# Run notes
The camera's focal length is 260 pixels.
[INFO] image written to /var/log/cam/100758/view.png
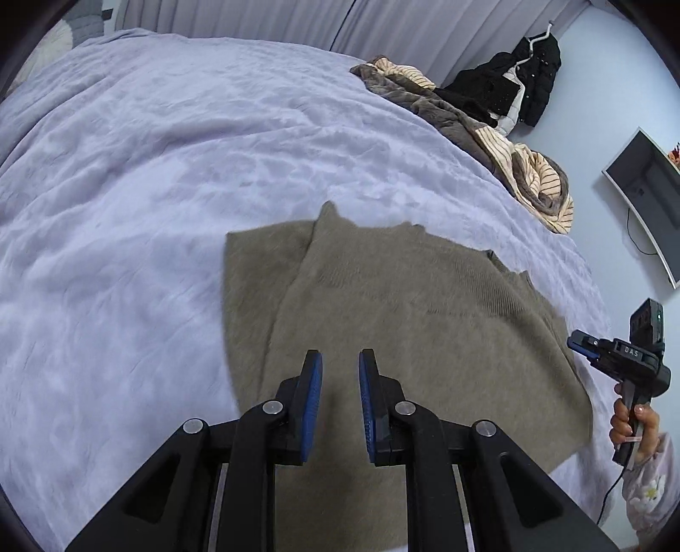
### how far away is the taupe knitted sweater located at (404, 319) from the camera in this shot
About 8.5 inches

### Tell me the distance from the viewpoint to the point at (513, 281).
About 12.4 inches

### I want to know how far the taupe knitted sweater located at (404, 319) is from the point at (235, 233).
About 6.0 inches

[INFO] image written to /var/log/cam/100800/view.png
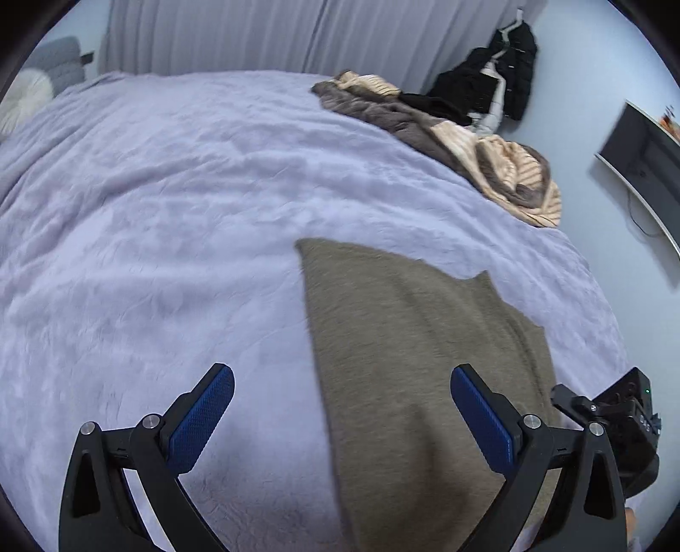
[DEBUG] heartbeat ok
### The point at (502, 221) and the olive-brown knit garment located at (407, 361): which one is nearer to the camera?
The olive-brown knit garment located at (407, 361)

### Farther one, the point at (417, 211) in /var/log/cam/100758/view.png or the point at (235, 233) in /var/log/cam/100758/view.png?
The point at (417, 211) in /var/log/cam/100758/view.png

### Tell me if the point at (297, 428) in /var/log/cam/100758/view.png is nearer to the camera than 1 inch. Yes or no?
No

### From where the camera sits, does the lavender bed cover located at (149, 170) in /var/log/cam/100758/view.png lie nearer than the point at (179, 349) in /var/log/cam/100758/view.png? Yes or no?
No

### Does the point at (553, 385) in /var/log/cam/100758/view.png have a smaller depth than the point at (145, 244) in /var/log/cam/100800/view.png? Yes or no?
No

